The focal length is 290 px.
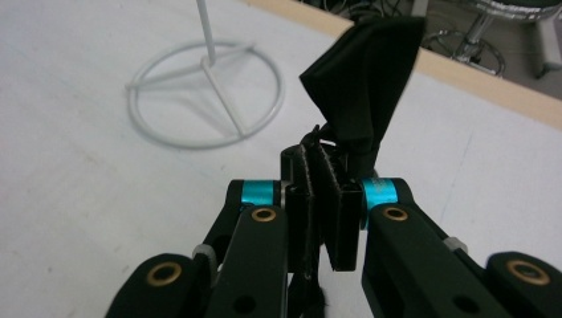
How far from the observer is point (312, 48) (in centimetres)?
29.6

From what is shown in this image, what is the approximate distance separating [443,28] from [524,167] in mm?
1406

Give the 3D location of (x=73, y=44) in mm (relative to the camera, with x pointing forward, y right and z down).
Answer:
(290, -210, -116)

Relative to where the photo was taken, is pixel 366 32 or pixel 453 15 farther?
pixel 453 15

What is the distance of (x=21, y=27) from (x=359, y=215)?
0.406 meters

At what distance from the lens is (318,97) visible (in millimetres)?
89

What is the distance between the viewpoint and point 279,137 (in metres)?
0.231

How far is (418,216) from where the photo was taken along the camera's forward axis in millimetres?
69

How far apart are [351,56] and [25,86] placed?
0.303 meters

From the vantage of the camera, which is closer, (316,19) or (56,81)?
(56,81)

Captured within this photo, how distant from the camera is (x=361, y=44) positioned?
0.081 meters

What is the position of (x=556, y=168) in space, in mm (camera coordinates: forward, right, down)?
(216, 207, 8)

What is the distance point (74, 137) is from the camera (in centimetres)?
22.6

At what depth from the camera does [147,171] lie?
0.691 feet

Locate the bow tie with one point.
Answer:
[363, 80]

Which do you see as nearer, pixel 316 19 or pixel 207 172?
pixel 207 172

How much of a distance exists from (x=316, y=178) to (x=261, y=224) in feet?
0.115

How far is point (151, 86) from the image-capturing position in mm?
261
